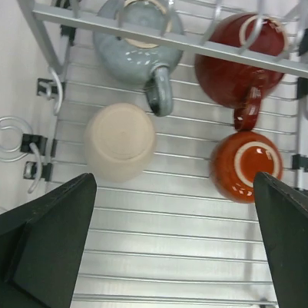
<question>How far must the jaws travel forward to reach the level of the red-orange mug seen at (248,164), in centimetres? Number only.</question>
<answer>10.4</answer>
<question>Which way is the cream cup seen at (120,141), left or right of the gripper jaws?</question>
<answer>left</answer>
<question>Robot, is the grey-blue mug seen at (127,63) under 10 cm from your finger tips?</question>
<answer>no</answer>
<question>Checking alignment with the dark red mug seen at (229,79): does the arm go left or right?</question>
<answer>right</answer>
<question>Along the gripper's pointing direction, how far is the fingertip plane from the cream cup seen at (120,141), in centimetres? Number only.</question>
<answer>7.6</answer>
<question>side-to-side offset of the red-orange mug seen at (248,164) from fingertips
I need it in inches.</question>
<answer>right by 3.1</answer>
